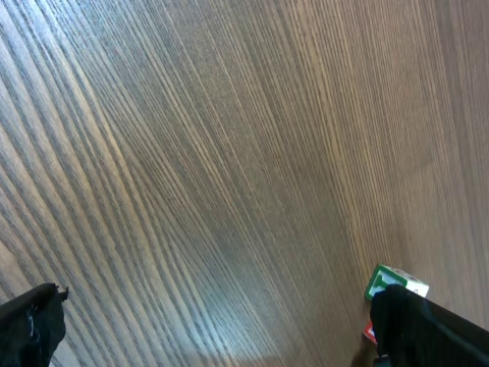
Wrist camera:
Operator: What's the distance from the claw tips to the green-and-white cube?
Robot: 220 millimeters
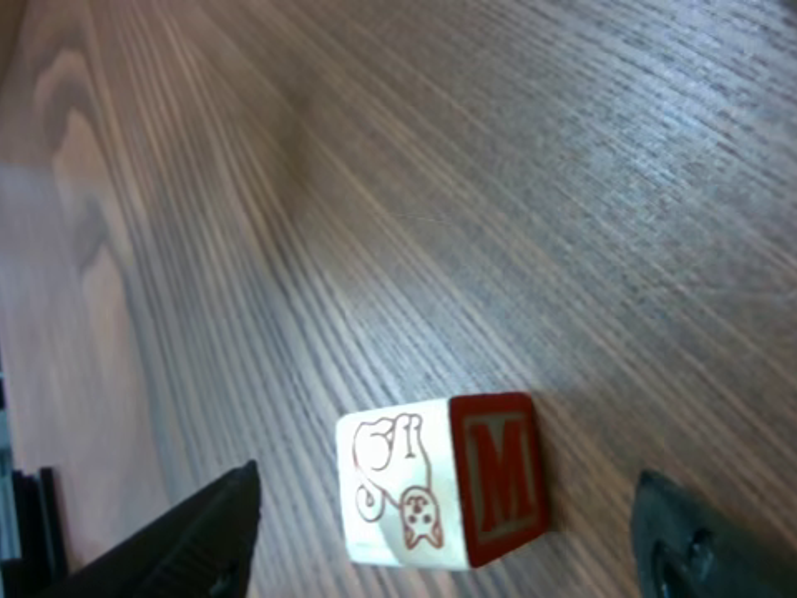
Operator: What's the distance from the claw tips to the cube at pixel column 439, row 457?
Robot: 7 millimeters
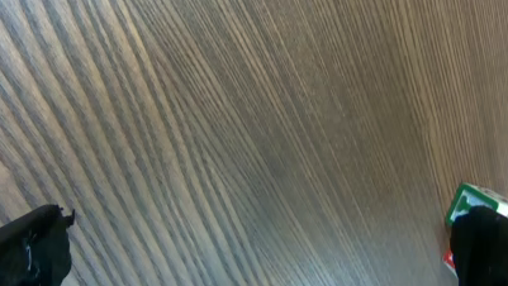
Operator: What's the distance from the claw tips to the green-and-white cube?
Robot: 222 millimeters
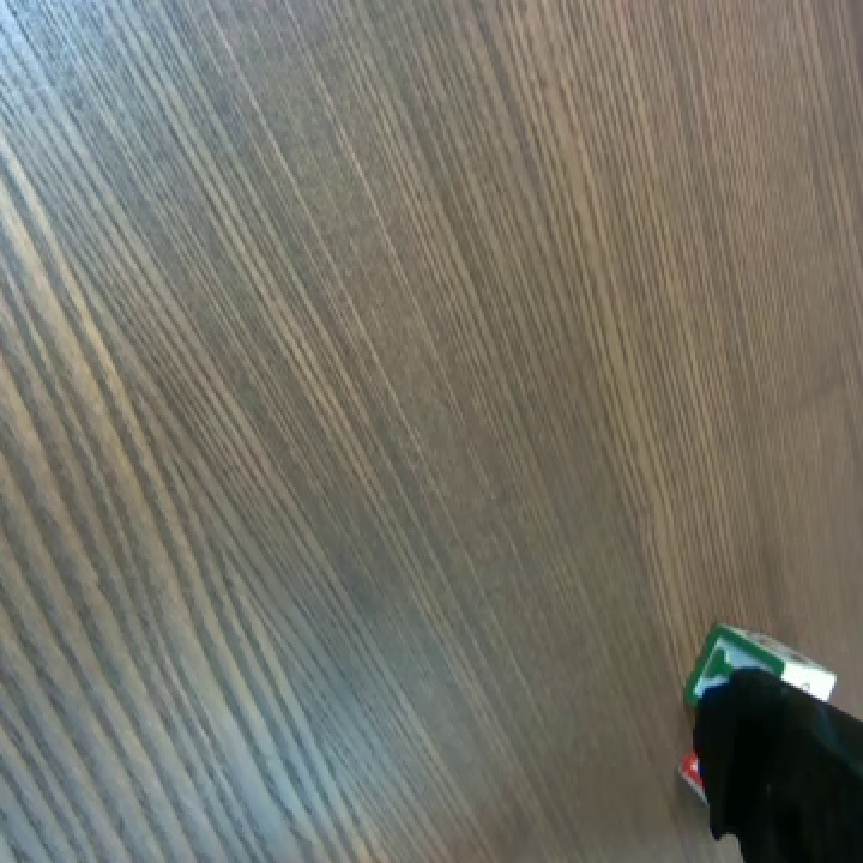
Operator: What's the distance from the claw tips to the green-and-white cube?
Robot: 222 millimeters
